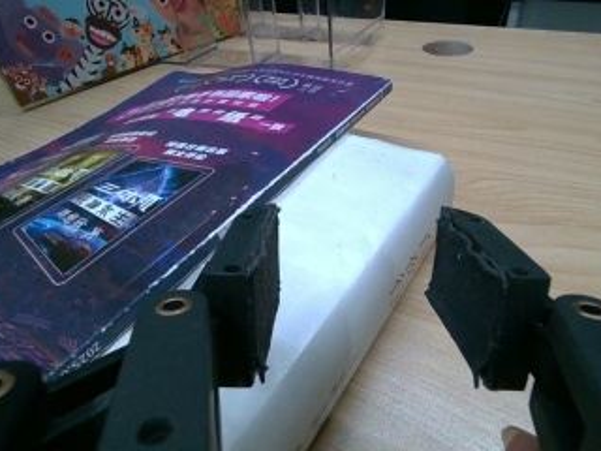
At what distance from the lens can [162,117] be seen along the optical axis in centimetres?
22.3

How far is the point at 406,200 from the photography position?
0.157 meters

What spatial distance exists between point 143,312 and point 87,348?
56 millimetres

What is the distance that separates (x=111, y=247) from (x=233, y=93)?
127 millimetres

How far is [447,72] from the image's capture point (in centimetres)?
35.2

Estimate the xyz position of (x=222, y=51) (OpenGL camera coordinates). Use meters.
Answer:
(-0.082, 0.185, -0.439)

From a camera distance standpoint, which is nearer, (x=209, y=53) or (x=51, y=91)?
(x=51, y=91)

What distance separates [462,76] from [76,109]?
33.5cm

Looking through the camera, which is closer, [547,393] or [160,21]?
[547,393]

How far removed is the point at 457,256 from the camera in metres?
0.085

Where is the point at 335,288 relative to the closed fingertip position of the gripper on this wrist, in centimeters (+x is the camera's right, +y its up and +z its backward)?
(-0.4, -1.3, -1.6)

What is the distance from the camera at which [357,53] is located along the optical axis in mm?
408

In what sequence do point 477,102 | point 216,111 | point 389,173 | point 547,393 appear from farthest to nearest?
point 477,102 > point 216,111 > point 389,173 > point 547,393

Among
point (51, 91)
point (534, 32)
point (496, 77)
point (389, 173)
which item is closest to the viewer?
point (389, 173)

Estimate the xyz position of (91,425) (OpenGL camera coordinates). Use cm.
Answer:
(-3.1, -3.0, -6.2)

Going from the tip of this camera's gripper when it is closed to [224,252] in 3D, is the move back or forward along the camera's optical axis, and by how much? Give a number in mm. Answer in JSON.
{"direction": "back", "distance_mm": 31}

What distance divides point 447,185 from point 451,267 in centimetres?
9.8

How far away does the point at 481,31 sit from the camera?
0.433m

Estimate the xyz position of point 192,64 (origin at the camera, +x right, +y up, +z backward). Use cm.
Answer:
(-10.9, 16.4, -42.1)

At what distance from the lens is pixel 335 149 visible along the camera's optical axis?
0.188 meters

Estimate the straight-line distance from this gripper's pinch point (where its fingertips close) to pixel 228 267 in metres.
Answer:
0.046

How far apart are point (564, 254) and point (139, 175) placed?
0.190 meters

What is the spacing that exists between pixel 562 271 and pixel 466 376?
7.2 cm

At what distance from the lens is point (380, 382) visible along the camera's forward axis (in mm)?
142

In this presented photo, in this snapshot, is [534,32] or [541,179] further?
[534,32]

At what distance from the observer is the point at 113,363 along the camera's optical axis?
0.069m

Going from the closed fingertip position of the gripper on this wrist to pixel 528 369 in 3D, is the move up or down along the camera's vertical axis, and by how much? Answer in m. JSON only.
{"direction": "down", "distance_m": 0.020}
